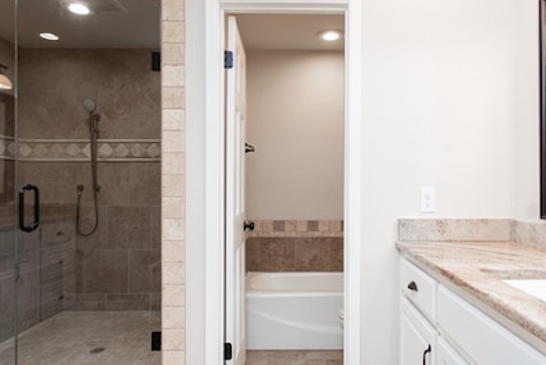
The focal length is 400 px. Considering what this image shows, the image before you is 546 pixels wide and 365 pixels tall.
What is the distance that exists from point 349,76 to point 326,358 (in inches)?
74.8

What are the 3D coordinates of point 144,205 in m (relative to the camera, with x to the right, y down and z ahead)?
(-0.86, 0.16, 2.79)

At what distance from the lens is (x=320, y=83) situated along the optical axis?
3.52 meters

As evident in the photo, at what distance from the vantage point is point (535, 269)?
125 centimetres

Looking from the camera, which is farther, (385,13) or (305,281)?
(305,281)

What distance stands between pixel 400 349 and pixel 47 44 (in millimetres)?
2832

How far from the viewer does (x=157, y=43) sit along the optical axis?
7.19 ft

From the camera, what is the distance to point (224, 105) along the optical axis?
1.97 m

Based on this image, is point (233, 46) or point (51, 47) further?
point (51, 47)

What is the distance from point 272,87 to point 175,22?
171 centimetres

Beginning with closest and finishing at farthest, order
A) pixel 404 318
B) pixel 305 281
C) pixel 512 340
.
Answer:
pixel 512 340 < pixel 404 318 < pixel 305 281

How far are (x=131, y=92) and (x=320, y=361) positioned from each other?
2.25 metres

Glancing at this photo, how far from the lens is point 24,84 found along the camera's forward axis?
9.48ft

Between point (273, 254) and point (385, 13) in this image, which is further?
point (273, 254)

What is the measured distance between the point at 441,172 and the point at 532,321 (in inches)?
47.3

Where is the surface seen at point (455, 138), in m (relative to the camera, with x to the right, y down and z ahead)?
(0.90, -0.22, 1.87)

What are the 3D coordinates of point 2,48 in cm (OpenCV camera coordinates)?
(-167, -84, 259)

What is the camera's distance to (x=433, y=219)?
6.10 ft

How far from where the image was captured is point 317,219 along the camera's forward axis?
3540mm

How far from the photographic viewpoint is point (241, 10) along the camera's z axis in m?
1.95

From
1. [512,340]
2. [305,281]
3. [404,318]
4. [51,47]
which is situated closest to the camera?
[512,340]

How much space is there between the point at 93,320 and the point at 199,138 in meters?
2.06

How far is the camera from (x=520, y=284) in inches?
46.8
